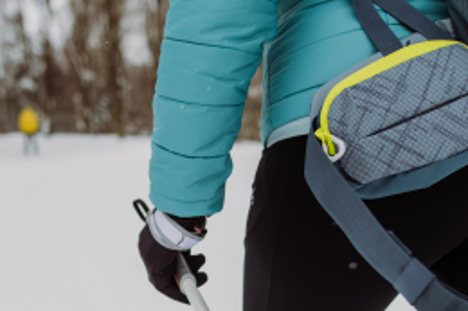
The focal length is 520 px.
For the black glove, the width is 90 mm.
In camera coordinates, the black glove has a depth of 590 mm.
